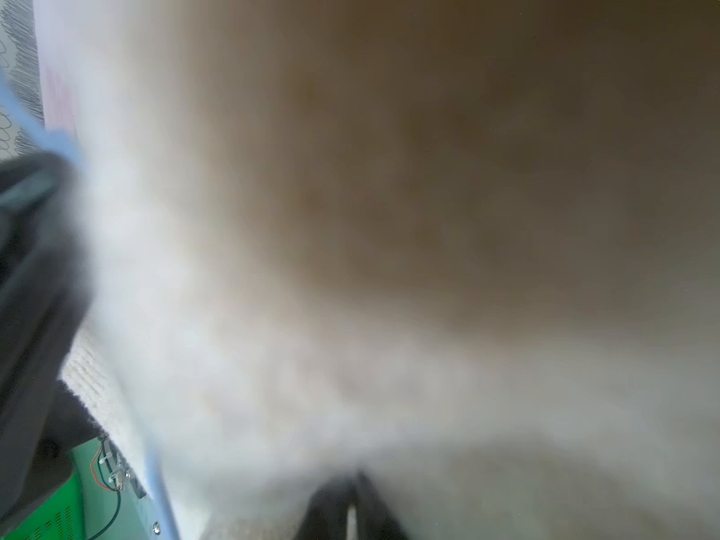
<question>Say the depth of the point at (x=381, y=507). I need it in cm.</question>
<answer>6.3</answer>
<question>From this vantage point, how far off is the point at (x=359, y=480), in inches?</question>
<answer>3.1</answer>
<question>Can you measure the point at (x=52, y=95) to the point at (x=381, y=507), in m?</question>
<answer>0.470</answer>
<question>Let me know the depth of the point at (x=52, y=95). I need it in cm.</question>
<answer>30.8</answer>
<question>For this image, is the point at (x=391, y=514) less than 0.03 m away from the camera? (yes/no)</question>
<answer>No.</answer>
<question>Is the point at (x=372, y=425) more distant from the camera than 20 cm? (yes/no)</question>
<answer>No.</answer>
